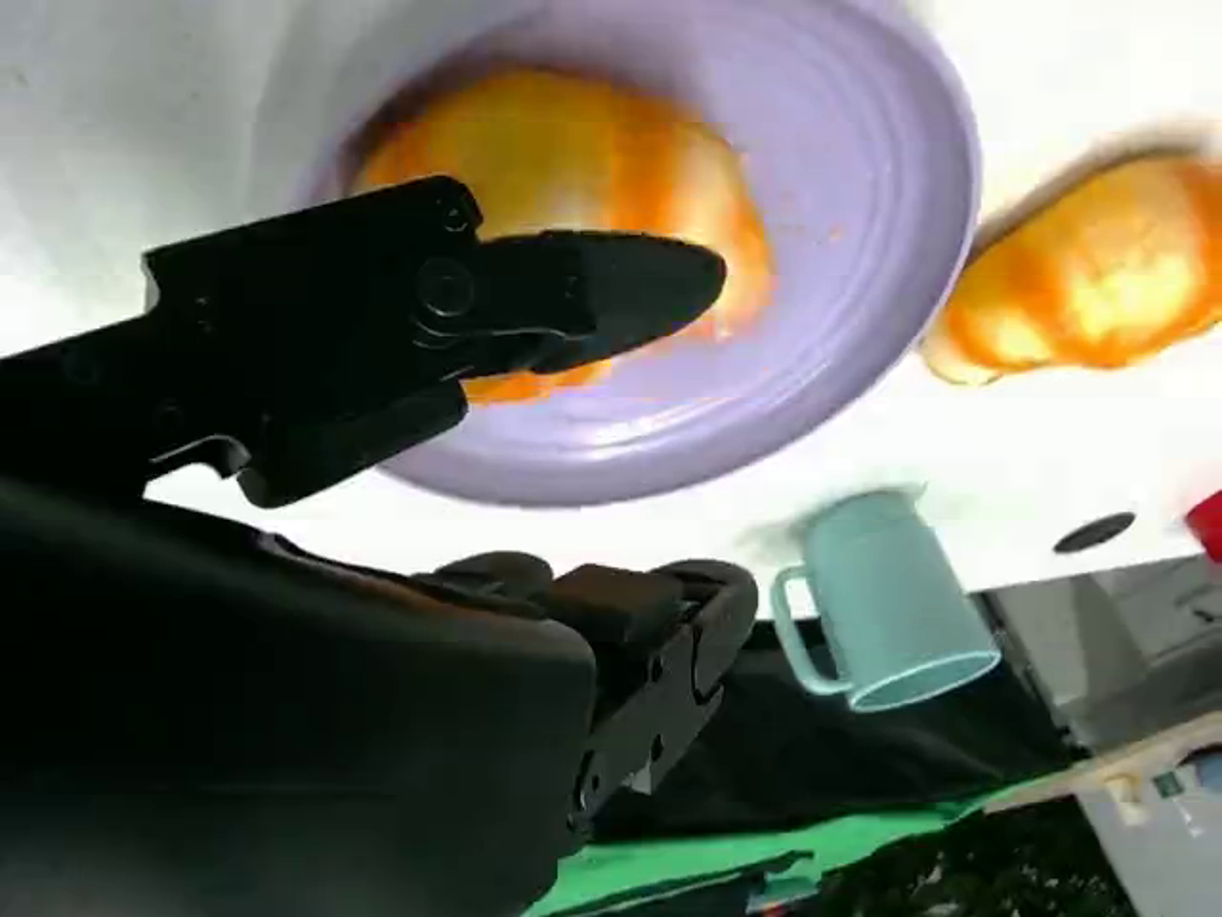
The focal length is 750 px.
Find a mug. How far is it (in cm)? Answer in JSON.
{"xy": [909, 639], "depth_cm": 35.0}
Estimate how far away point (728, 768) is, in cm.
79.9
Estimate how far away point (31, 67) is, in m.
0.149
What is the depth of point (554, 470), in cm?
28.5
